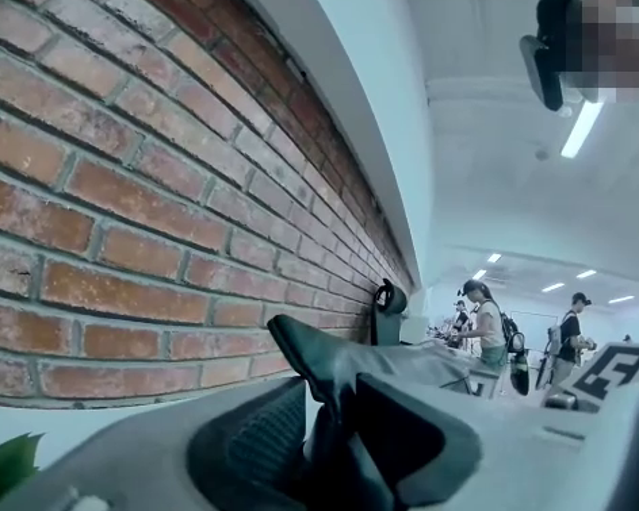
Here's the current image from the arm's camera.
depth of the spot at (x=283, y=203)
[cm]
43.2 centimetres.
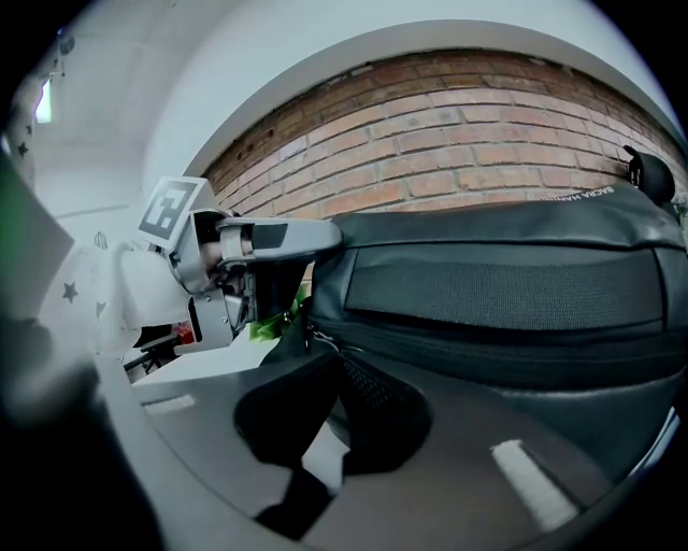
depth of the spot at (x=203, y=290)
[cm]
10.5 centimetres.
